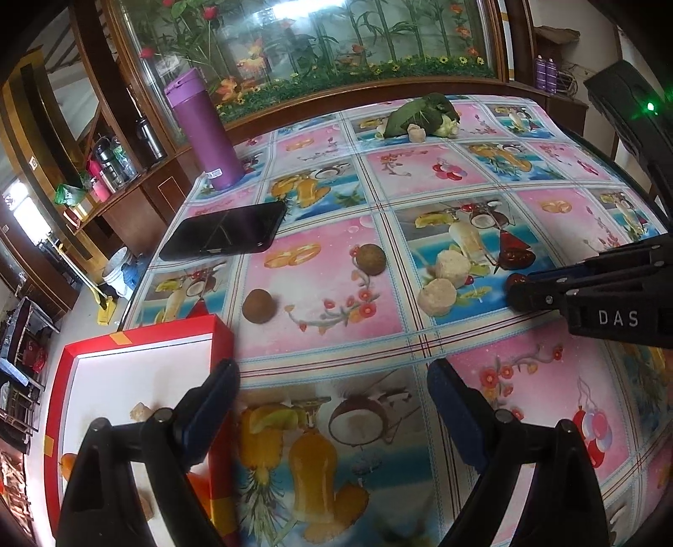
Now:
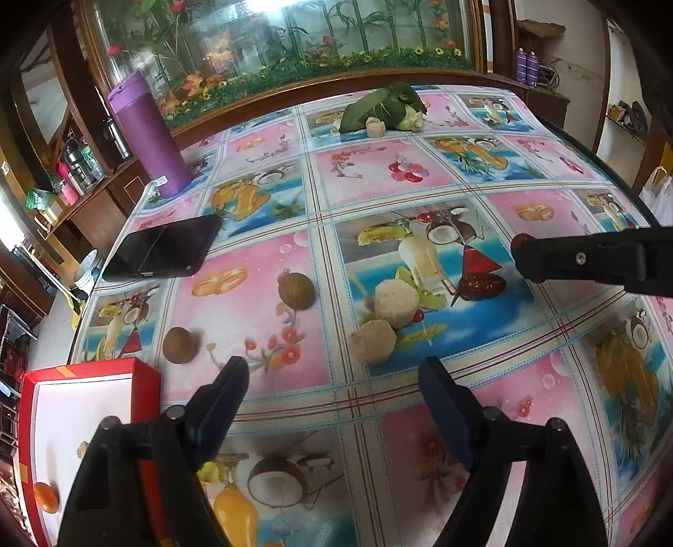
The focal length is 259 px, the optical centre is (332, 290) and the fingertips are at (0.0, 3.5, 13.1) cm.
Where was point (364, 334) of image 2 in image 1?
[432, 289]
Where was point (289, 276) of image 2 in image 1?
[366, 246]
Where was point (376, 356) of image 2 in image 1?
[441, 309]
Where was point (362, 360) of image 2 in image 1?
[429, 312]
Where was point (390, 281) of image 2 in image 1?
[447, 251]
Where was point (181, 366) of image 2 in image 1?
[258, 326]
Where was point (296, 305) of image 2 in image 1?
[370, 271]
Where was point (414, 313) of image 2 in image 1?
[466, 278]
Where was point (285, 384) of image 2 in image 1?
[364, 334]
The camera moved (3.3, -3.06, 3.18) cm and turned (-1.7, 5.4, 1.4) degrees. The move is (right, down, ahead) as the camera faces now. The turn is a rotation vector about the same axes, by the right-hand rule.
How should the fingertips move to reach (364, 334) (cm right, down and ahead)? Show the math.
Same point in image 1: (432, 289)
Lens distortion: small
Corrected for the turn = (432, 289) rotated by (1.7, -5.4, -1.4) degrees = (405, 279)
Parallax in y = 279 − 334 = -55 px
Pixels from centre = 279 − 290 = -11 px
Depth = (focal length × move down − pixels from centre × move ahead) ÷ parallax = (259 × (-3.06) − (-11) × 3.18) ÷ (-55) = (-792.54 − (-34.98)) ÷ (-55) = -757.56 ÷ (-55) = 13.8 cm
Right of the camera = (x − centre x) × depth ÷ focal length = (364 − 332) × 13.8 ÷ 259 = 1.7 cm
Down from the camera = (y − centre y) × depth ÷ focal length = (334 − 290) × 13.8 ÷ 259 = 2.3 cm
Offset = (right, down, depth) − fingertips = (1.7, 2.3, 13.8) − (0.0, 3.5, 13.1) = (1.7, -1.2, 0.7) cm
Is that point where the fingertips would close? maybe
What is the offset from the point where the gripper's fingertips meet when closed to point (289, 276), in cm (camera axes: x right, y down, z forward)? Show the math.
Same point in image 1: (366, 246)
Lens distortion: small
Corrected for the turn = (366, 246) rotated by (1.7, -5.4, -1.4) degrees = (340, 238)
Parallax in x = 340 − 289 = 51 px
Pixels from centre = 340 − 332 = 8 px
Depth = (focal length × move right − pixels from centre × move ahead) ÷ parallax = (259 × 3.3 − 8 × 3.18) ÷ 51 = (854.7 − 25.44) ÷ 51 = 829.26 ÷ 51 = 16.3 cm
Right of the camera = (x − centre x) × depth ÷ focal length = (289 − 332) × 16.3 ÷ 259 = -2.7 cm
Down from the camera = (y − centre y) × depth ÷ focal length = (276 − 290) × 16.3 ÷ 259 = -0.9 cm
Offset = (right, down, depth) − fingertips = (-2.7, -0.9, 16.3) − (0.0, 3.5, 13.1) = (-2.7, -4.4, 3.2) cm
Is that point where the fingertips would close? no
